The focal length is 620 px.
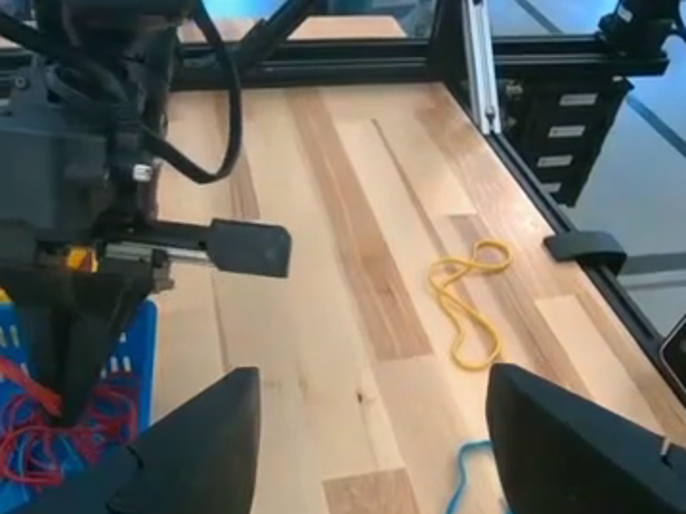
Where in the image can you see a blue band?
[476, 507]

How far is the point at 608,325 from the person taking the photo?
0.431m

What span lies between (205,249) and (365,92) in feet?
1.459

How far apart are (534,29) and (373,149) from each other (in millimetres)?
2706

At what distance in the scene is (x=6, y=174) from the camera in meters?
0.195

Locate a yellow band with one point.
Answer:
[469,308]

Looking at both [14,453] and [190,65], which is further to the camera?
[190,65]

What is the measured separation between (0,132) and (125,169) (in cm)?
4.2

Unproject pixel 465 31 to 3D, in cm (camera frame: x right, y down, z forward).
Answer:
(12.2, -22.5, 63.2)

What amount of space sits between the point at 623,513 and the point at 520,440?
0.025 metres

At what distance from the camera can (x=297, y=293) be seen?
42.8cm

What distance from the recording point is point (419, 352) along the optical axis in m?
0.397

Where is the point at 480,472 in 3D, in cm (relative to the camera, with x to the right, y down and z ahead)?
(7.5, 11.8, 33.6)

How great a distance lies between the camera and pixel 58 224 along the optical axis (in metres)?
0.202

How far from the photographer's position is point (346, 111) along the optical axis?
0.626 meters

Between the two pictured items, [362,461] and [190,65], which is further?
[190,65]

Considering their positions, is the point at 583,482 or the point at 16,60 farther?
the point at 16,60

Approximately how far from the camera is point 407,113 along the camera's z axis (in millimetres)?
637

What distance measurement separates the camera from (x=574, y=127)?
76.2 cm
